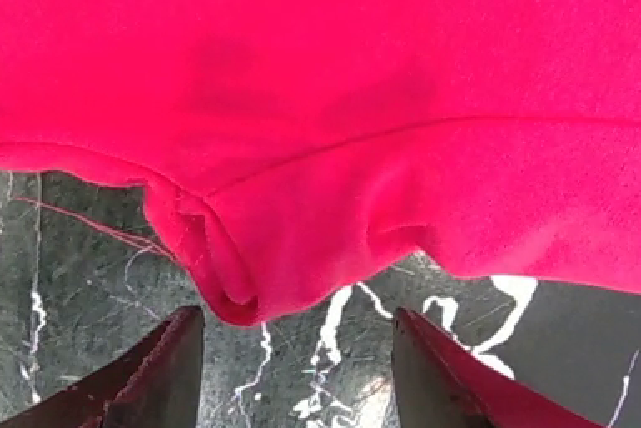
Question: How far forward along the gripper's pointing direction does the crimson cloth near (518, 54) sit relative to the gripper's fingertips?
a) 0.074 m
b) 0.035 m
Answer: b

Question: Which direction and how far sideways to align the fingertips with the crimson cloth?
a) left: 0.047 m
b) right: 0.047 m
Answer: b

